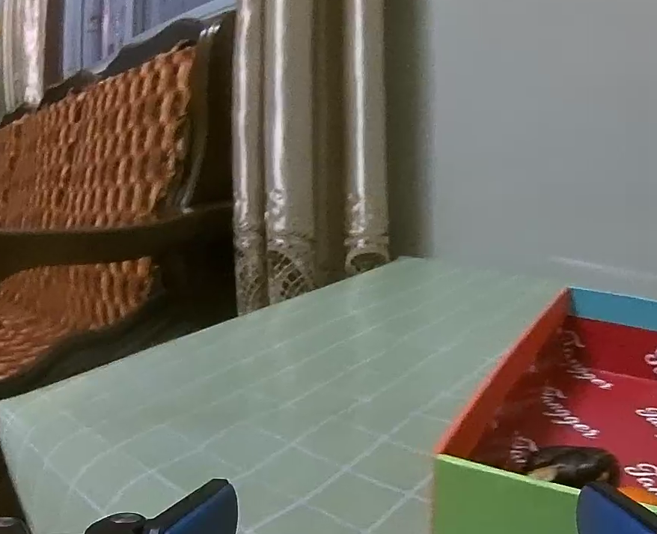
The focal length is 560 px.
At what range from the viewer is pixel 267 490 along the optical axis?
9.56 inches

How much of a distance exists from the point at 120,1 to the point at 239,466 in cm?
179.3

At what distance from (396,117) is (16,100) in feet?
5.146

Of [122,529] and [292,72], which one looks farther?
[292,72]

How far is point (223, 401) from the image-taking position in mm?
336

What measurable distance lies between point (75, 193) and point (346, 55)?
0.673 metres

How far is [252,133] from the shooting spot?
2.382 ft

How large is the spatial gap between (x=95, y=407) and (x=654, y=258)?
22.95 inches

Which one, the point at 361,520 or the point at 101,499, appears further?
the point at 101,499

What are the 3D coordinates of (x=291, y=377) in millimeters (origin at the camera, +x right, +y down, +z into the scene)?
(-25, 73, 368)

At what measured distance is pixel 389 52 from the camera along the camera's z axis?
0.768 metres

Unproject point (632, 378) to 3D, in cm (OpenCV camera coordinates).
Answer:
(20.5, 7.2, 33.3)

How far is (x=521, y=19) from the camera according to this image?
630 millimetres

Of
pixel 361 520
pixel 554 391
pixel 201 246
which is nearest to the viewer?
pixel 361 520

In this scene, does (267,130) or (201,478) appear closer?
(201,478)

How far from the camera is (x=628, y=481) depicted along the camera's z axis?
0.224m

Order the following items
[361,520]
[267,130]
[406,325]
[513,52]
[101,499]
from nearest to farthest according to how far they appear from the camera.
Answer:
1. [361,520]
2. [101,499]
3. [406,325]
4. [513,52]
5. [267,130]

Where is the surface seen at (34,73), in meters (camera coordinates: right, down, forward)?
(-0.999, -0.676, 1.616)

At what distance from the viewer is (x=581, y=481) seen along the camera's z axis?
0.617 feet

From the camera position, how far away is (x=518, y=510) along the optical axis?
152 mm

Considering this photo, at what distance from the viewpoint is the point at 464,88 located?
2.301ft

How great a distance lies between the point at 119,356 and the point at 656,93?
76.8 centimetres

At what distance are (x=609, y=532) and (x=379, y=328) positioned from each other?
0.357 metres
